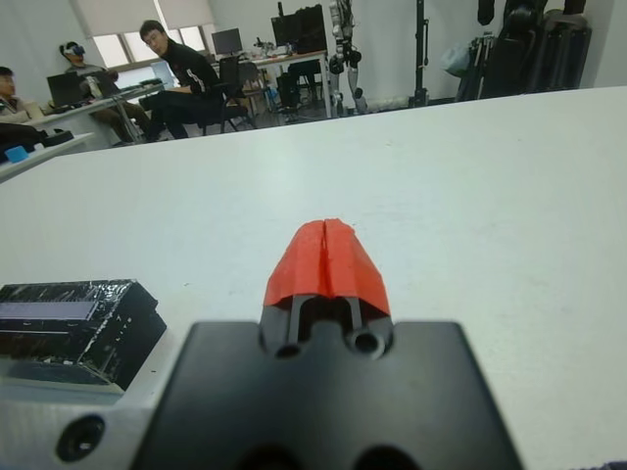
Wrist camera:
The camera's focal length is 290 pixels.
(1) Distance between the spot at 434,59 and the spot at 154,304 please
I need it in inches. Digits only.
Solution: 124.9
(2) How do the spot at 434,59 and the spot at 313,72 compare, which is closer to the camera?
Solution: spot at 434,59
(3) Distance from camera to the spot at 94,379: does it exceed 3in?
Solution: Yes.
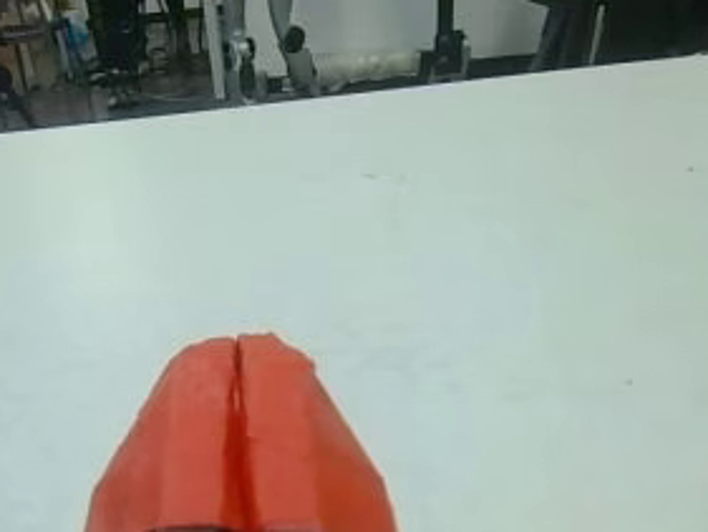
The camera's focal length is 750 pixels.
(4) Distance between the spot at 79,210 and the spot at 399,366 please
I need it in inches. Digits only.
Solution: 10.5
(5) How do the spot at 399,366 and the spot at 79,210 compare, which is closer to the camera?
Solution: spot at 399,366
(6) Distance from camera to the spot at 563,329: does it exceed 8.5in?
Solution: Yes.
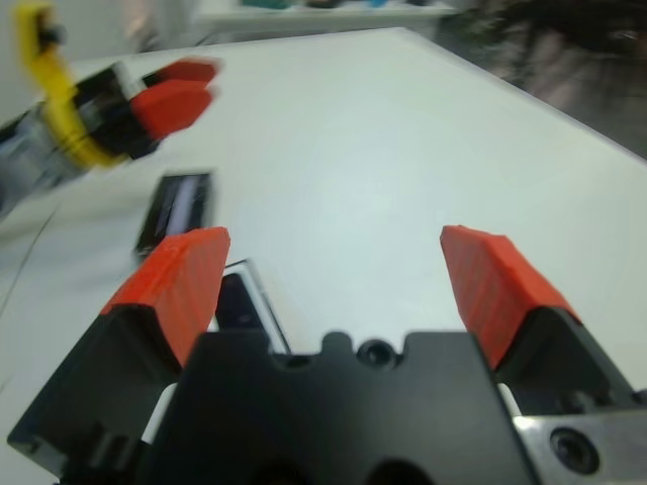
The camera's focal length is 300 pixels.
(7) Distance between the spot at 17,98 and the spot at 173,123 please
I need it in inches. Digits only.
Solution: 17.0
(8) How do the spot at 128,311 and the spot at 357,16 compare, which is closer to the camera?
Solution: spot at 128,311
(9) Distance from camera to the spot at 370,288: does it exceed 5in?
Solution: Yes.
